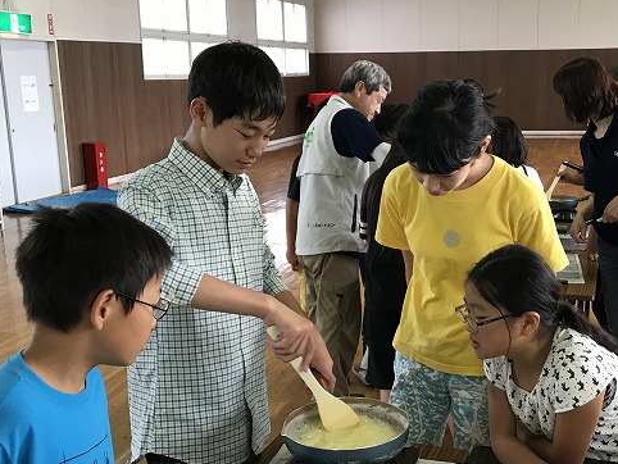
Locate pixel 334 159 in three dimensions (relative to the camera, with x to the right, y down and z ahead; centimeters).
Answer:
(10, -29, 325)

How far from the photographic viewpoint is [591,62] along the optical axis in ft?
9.24

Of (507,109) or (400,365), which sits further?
(507,109)

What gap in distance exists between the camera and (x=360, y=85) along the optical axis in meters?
3.29

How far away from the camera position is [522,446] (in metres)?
1.47

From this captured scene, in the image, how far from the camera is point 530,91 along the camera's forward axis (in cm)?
1663

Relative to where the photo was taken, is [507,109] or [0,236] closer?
[0,236]

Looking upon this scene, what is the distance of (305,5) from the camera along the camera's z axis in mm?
17425

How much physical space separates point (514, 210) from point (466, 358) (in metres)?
0.38

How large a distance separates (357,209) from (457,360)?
1451 mm

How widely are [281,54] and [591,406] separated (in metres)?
15.3

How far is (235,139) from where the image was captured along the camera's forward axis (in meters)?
1.62

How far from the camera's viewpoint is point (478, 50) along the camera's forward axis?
16.8 metres

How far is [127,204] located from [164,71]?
10991 mm

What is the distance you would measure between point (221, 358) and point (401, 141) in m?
0.63

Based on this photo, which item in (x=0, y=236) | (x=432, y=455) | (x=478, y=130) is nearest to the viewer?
(x=432, y=455)

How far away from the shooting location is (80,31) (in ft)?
33.1

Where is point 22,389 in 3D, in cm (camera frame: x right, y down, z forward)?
(-37, 21, 106)

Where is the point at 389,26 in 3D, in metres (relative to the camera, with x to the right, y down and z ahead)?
(1.74, -4.43, 17.31)

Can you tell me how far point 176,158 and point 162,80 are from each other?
1079cm

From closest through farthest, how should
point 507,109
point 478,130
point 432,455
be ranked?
1. point 432,455
2. point 478,130
3. point 507,109

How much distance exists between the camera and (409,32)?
1716 centimetres
